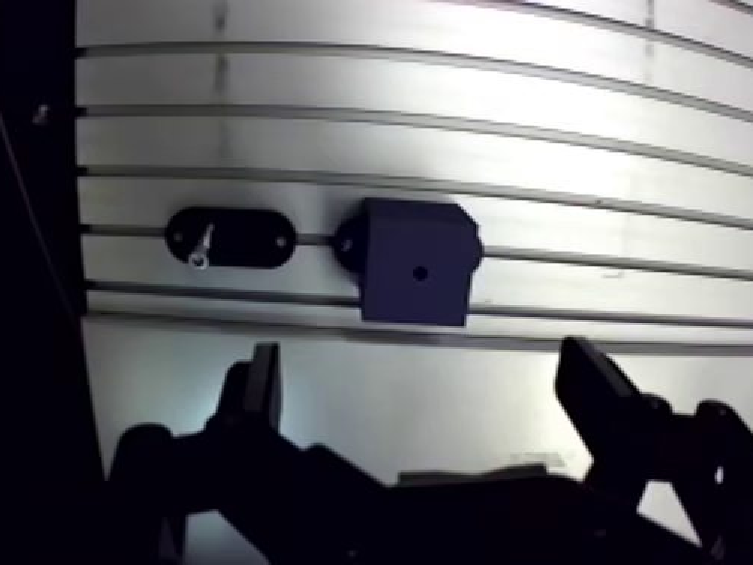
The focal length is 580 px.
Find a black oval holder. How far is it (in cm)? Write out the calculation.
Pixel: (238, 238)
Edge pixels: (164, 237), (296, 237)
Size in the image = 296 - 164 = 132 px
True size ≈ 10.6 cm
Depth = focal length × true size / size in the image = 580 × 10.6 / 132 = 46.6 cm
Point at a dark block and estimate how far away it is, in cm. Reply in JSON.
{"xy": [415, 263], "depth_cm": 38.6}
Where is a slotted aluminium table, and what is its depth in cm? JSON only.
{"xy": [616, 196], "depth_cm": 43.1}
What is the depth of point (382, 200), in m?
0.43
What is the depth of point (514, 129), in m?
0.42
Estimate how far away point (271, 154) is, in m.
0.43
